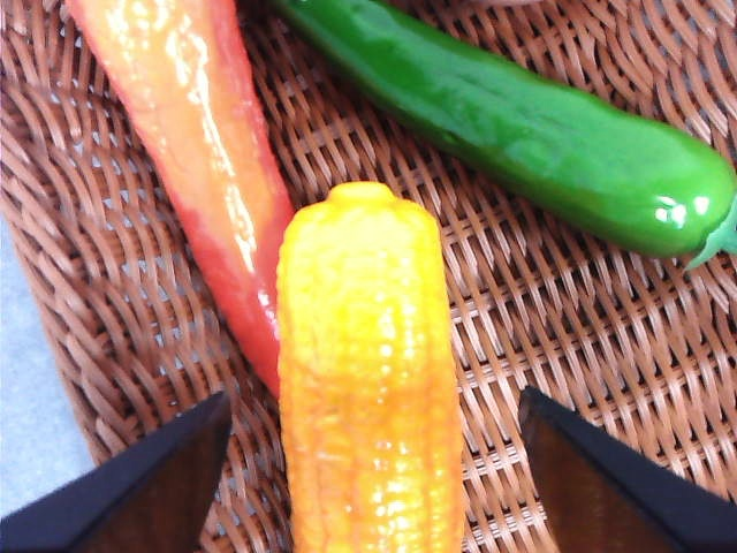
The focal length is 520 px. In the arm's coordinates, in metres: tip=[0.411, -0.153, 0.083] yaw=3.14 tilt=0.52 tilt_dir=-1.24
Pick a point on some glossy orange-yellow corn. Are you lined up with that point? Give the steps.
Glossy orange-yellow corn: pixel (369, 380)
Where the gripper would land: (381, 402)
Error right in the picture ≈ -0.002 m
Error up in the picture ≈ 0.005 m
Picture right, in the arm's axes = (cos(yaw), sin(yaw)) = (cos(3.14), sin(3.14)) = (-1.000, 0.002)
Picture up, in the arm's axes = (-sin(yaw), cos(yaw)) = (-0.002, -1.000)
Move = error right × picture right + error up × picture up = -0.002 × (-1.000, 0.002) + 0.005 × (-0.002, -1.000) = (0.002, -0.005) m
New position = tip + move = (0.411, -0.153) + (0.002, -0.005) = (0.413, -0.158) m
Distance to move = √(0.002² + (-0.005)²) = 0.005 m
Lined up (within 0.02 m)? 0.005 < 0.02, so yes
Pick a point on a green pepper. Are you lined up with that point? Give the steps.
Green pepper: pixel (518, 128)
Where the gripper would land: (381, 402)
Error right in the picture ≈ 0.035 m
Error up in the picture ≈ 0.070 m
Picture right, in the arm's axes = (cos(yaw), sin(yaw)) = (cos(3.14), sin(3.14)) = (-1.000, 0.002)
Picture up, in the arm's axes = (-sin(yaw), cos(yaw)) = (-0.002, -1.000)
Move = error right × picture right + error up × picture up = 0.035 × (-1.000, 0.002) + 0.070 × (-0.002, -1.000) = (-0.035, -0.070) m
New position = tip + move = (0.411, -0.153) + (-0.035, -0.070) = (0.376, -0.223) m
Distance to move = √((-0.035)² + (-0.070)²) = 0.078 m
Lined up (within 0.02 m)? 0.078 ≥ 0.02, so no
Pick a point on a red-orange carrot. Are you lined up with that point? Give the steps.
Red-orange carrot: pixel (202, 149)
Where the gripper would land: (381, 402)
Error right in the picture ≈ -0.047 m
Error up in the picture ≈ 0.065 m
Picture right, in the arm's axes = (cos(yaw), sin(yaw)) = (cos(3.14), sin(3.14)) = (-1.000, 0.002)
Picture up, in the arm's axes = (-sin(yaw), cos(yaw)) = (-0.002, -1.000)
Move = error right × picture right + error up × picture up = -0.047 × (-1.000, 0.002) + 0.065 × (-0.002, -1.000) = (0.047, -0.065) m
New position = tip + move = (0.411, -0.153) + (0.047, -0.065) = (0.458, -0.218) m
Distance to move = √(0.047² + (-0.065)²) = 0.080 m
Lined up (within 0.02 m)? 0.080 ≥ 0.02, so no
